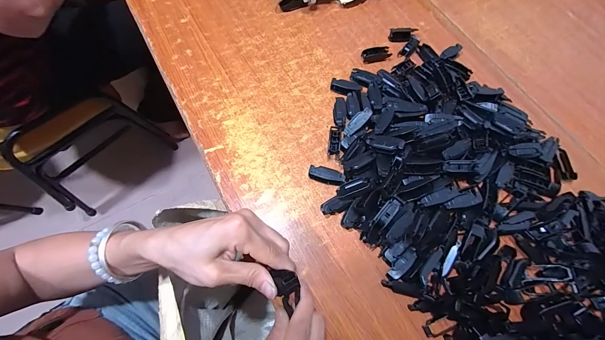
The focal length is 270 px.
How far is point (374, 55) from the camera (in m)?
0.442
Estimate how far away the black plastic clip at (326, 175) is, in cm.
36.2
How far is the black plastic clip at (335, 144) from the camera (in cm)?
38.4
